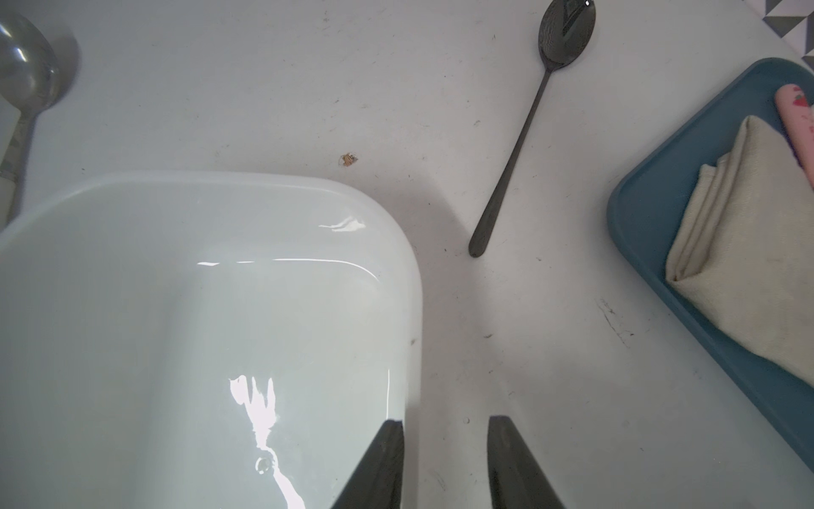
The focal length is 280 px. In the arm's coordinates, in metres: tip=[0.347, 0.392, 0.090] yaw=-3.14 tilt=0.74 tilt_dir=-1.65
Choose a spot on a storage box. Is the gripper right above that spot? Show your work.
Storage box: at (197, 309)
Where the gripper would land: (425, 425)
Offset right in the picture ≈ -0.121 m
Offset up in the picture ≈ 0.042 m
Picture right, in the arm's axes = (cos(yaw), sin(yaw)) = (cos(-3.14), sin(-3.14)) = (-1.000, -0.002)
Picture up, in the arm's axes = (-sin(yaw), cos(yaw)) = (0.002, -1.000)
Move = offset right · picture right + offset up · picture up = -0.121 · (-1.000, -0.002) + 0.042 · (0.002, -1.000) = (0.121, -0.042) m
Goal = tip + move = (0.347, 0.392) + (0.121, -0.042) = (0.468, 0.350) m
Distance to move = √(0.121² + (-0.042)²) = 0.128 m
Lined up (within 0.02 m)? 0.128 ≥ 0.02, so no
